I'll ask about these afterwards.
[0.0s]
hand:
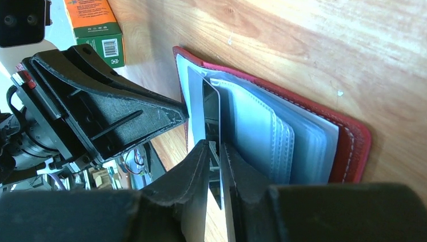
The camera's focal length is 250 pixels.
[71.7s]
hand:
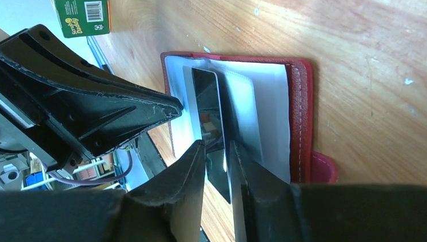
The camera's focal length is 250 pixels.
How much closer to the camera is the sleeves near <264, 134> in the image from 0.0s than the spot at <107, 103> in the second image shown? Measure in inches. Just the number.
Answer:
3.1
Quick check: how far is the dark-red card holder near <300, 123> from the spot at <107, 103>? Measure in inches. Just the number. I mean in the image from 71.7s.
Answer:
5.6
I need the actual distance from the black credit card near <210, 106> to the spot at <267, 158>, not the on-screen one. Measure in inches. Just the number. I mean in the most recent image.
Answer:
2.0
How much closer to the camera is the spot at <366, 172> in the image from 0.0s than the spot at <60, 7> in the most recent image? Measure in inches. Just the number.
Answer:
9.6
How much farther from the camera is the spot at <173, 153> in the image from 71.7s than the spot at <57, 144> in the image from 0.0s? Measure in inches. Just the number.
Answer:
3.4
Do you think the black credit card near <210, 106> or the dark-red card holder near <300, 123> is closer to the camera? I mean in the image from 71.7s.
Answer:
dark-red card holder
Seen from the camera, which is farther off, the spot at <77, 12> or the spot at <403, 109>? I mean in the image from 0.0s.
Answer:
spot at <77, 12>
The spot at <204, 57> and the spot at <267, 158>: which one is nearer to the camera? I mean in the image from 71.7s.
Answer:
spot at <267, 158>
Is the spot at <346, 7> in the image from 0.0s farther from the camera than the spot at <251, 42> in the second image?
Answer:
no
